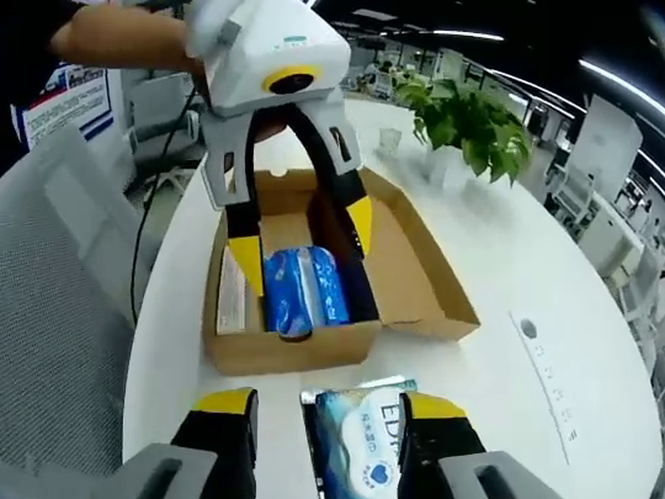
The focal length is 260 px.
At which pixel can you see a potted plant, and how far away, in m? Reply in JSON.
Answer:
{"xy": [475, 122], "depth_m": 0.482}

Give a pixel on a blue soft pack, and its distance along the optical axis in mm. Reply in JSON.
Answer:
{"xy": [306, 290], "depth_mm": 277}

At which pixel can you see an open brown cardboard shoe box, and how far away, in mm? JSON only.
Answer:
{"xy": [414, 279], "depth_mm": 368}

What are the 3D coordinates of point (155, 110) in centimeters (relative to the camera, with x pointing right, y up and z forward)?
(-137.1, 113.9, 148.4)

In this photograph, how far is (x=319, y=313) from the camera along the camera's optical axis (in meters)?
0.262

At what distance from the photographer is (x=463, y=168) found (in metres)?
0.597

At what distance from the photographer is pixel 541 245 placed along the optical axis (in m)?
0.551

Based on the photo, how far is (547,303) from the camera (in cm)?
39.2

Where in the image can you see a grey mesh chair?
[32, 325]

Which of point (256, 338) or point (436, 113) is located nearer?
point (256, 338)

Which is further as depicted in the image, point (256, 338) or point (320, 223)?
point (320, 223)

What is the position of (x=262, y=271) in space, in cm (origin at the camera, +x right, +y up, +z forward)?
(-4.8, -1.5, 17.5)

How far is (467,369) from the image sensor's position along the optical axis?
0.282 m

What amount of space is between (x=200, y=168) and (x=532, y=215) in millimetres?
1023

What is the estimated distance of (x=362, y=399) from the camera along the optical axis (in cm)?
18.9

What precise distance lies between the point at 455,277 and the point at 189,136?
6.844ft

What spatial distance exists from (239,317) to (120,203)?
283mm

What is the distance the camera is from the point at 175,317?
0.283 m

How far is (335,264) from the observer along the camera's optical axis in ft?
1.097

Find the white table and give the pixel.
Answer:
(537, 449)

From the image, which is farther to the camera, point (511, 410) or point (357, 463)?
point (511, 410)

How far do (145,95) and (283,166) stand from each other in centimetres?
184.8
